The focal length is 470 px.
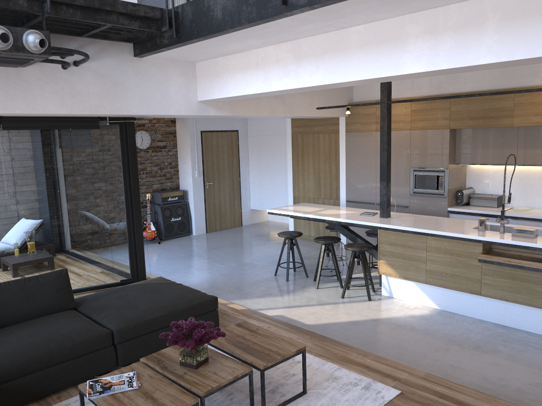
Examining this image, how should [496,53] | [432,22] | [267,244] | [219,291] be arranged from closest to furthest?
[496,53] < [432,22] < [219,291] < [267,244]

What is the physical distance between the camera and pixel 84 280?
5654mm

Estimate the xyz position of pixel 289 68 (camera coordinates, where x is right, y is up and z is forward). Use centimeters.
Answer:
(18, 138, 456)

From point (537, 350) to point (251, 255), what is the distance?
460cm

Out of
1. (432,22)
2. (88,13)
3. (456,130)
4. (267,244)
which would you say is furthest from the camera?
(267,244)

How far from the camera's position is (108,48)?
4.86 meters

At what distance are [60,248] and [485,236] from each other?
468 cm

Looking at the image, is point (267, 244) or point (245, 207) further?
point (245, 207)

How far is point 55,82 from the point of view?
452 centimetres

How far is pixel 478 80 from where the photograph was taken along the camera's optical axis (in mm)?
6375

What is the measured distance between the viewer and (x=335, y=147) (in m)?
8.05

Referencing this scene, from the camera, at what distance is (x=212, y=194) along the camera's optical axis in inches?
389

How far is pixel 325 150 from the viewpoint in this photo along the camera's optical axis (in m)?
8.22

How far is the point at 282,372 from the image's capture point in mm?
3530

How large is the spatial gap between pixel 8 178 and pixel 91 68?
1569 millimetres

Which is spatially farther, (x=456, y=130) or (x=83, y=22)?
(x=456, y=130)

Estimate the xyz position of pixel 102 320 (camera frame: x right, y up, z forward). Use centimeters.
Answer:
(-136, -89, 380)

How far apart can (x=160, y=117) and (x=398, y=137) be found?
357cm

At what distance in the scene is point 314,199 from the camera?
28.1ft

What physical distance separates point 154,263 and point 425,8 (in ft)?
18.5

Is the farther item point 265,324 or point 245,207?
point 245,207

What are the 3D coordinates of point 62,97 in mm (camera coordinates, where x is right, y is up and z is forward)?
(-2032, 1101, 4579)

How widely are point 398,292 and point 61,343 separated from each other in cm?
376
